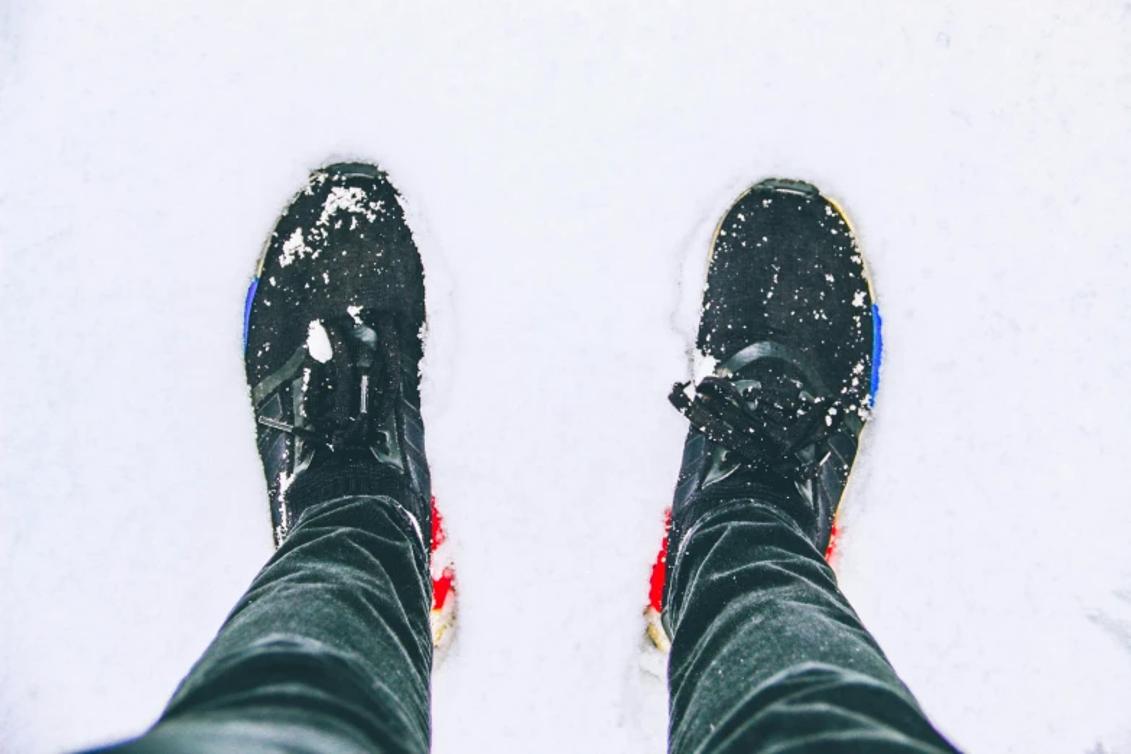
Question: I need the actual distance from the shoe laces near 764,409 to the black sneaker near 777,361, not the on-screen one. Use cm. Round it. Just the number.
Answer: 5

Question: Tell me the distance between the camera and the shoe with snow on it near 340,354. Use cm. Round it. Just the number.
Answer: 46

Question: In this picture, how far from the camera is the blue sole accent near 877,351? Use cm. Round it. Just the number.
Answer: 50

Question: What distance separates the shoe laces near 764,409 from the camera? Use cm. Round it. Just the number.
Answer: 46

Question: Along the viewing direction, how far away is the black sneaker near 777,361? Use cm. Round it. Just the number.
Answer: 49

